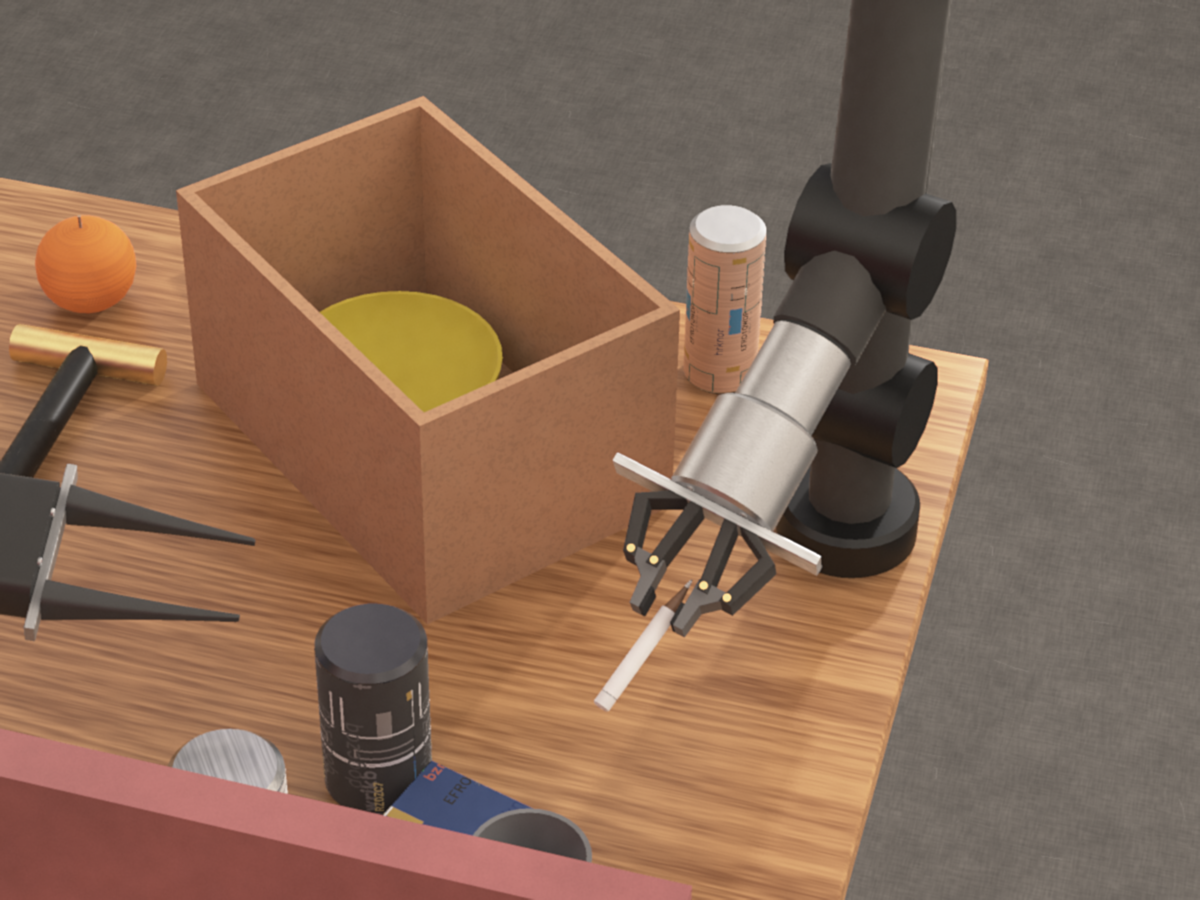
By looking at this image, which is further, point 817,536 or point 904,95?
point 817,536

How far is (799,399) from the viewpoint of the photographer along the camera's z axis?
1.550 m

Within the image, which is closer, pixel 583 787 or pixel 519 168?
pixel 583 787

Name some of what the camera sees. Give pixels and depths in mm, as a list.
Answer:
- can (372,704): 1571 mm

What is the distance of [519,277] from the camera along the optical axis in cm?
189.0

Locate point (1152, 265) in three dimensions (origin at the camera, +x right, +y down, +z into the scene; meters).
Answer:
(0.741, -0.247, 3.633)

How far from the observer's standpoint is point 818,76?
3968 mm

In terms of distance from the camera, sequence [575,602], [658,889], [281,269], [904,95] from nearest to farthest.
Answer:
[658,889] → [904,95] → [575,602] → [281,269]

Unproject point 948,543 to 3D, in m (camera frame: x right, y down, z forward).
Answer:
(0.413, 0.111, 3.214)

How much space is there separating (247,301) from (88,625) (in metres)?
0.238

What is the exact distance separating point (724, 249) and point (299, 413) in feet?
1.022

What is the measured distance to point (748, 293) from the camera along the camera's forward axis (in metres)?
1.887

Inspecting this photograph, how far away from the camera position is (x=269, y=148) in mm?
3809

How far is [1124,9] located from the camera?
4120 millimetres

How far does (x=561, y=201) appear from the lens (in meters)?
3.724

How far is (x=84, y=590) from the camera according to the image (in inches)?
59.27

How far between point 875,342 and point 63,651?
1.820 ft

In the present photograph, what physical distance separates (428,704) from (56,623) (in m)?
0.294
